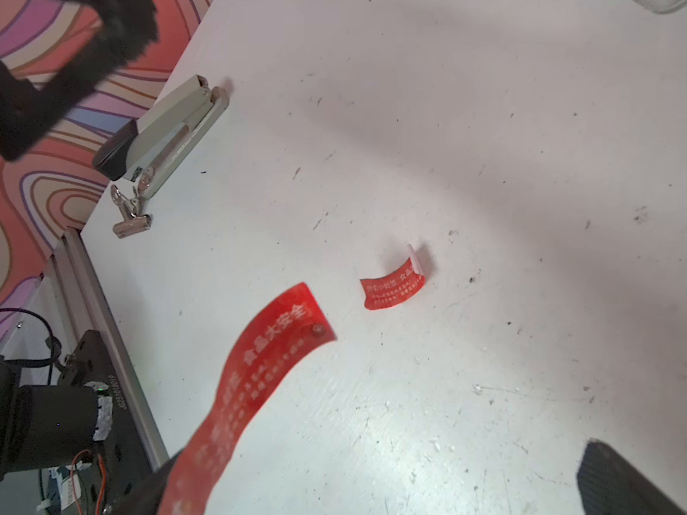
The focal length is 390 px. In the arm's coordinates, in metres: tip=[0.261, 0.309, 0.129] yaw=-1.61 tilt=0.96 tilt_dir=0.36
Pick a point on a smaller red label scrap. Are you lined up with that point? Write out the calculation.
Smaller red label scrap: at (393, 288)
Going straight down, the gripper lands at: (516, 443)
Gap right in the picture ≈ -0.067 m
Gap up in the picture ≈ 0.080 m
Picture right, in the arm's axes = (cos(yaw), sin(yaw)) = (cos(-1.61), sin(-1.61)) = (-0.039, -0.999)
Picture up, in the arm's axes = (-sin(yaw), cos(yaw)) = (0.999, -0.039)
Move = gap right × picture right + gap up × picture up = -0.067 × (-0.039, -0.999) + 0.080 × (0.999, -0.039) = (0.083, 0.064) m
New position = tip + move = (0.261, 0.309) + (0.083, 0.064) = (0.344, 0.373) m
Distance to move = √(0.083² + 0.064²) = 0.105 m
Lined up (within 0.02 m)? 0.105 ≥ 0.02, so no
